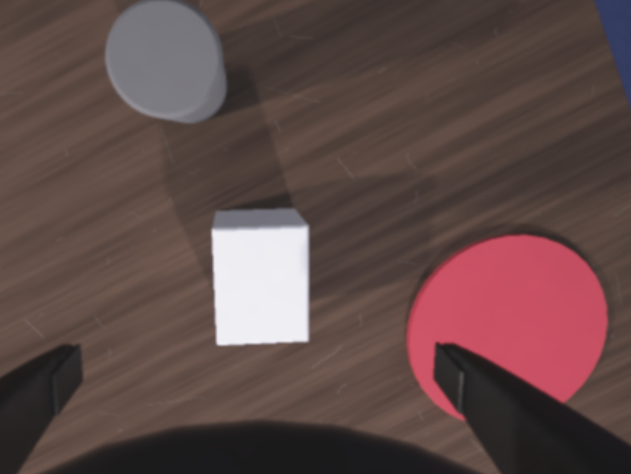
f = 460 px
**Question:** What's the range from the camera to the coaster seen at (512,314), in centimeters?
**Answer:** 24.5

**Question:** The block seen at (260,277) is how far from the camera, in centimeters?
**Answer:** 17.9

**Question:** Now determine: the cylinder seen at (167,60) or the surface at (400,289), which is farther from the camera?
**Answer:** surface at (400,289)

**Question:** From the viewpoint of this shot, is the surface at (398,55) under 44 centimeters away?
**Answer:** yes

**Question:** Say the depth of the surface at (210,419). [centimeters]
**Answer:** 23.4

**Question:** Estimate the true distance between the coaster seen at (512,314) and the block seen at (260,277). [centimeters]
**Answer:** 13.7

